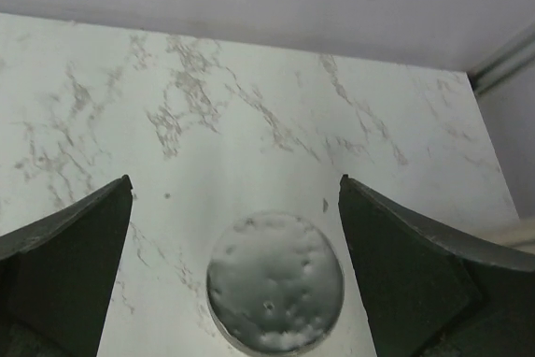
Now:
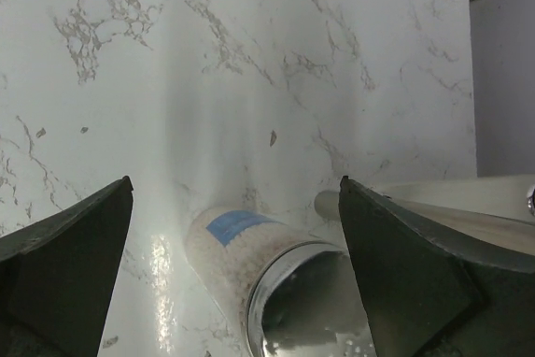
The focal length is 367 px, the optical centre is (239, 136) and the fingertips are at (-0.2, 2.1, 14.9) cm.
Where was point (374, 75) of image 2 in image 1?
[405, 153]
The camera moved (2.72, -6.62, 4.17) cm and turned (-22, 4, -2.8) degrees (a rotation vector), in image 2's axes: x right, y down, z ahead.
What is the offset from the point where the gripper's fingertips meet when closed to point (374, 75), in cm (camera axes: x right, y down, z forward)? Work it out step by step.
Match in image 1: (405, 153)
Lens distortion: small
With the camera's turn undone = (405, 153) rotated by (22, -4, 2.8) degrees = (385, 17)
Shift in y = 17 - 75 = -58 px
Pixels from centre = 17 - 136 = -119 px
Depth = (focal length · move down - pixels from centre · move ahead) / shift = (367 · (-6.62) - (-119) · 4.17) / (-58) = (-2429.54 - (-496.23)) / (-58) = -1933.31 / (-58) = 33.3 cm
Right of the camera ≈ 12.4 cm
Down from the camera ≈ -5.6 cm
From the fingertips = (right, down, depth) - fingertips = (12.4, -5.6, 33.3) - (-0.2, 2.1, 14.9) = (12.6, -7.7, 18.4) cm
If I closed now, would that point be between the fingertips? no
